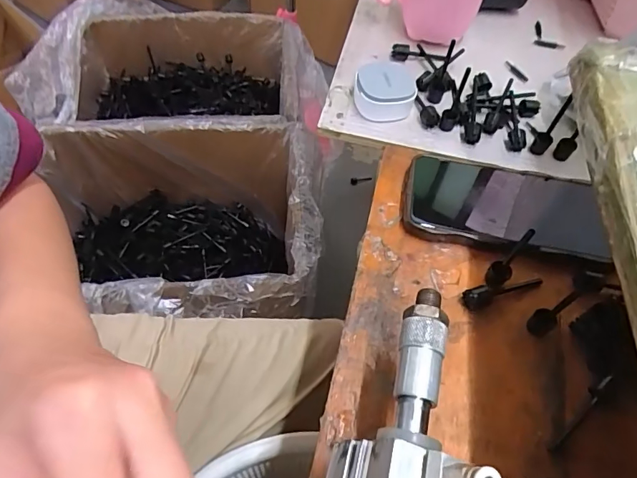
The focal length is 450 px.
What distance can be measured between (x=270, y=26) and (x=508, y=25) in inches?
22.54

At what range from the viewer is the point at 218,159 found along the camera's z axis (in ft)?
2.654

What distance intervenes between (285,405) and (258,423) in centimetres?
3.1

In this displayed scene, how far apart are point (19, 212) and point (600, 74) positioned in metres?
0.351

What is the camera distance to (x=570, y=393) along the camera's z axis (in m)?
0.290

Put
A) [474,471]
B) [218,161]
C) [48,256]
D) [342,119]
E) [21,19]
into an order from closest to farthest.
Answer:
[474,471], [48,256], [342,119], [218,161], [21,19]

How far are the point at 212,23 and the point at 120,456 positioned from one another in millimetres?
962

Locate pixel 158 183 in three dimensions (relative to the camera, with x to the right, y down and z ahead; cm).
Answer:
(-30.4, -10.6, 86.5)

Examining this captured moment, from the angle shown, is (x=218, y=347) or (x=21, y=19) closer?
(x=218, y=347)

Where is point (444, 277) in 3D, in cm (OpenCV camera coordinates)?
(9.2, 2.8, 33.3)

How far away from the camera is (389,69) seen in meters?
0.419

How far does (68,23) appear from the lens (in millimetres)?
813

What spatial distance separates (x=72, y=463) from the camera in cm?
13.2

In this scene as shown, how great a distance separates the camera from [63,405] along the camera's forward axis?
140 millimetres

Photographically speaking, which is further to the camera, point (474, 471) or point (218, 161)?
point (218, 161)

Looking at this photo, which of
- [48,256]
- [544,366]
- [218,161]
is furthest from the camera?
[218,161]

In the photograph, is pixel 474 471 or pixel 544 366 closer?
pixel 474 471

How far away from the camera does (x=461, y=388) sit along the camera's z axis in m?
0.291

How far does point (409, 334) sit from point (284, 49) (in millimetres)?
892

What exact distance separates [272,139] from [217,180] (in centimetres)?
15.4

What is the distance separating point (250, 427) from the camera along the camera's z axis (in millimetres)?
429

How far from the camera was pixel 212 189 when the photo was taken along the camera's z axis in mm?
882

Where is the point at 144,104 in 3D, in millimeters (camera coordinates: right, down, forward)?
(-372, -288, 975)
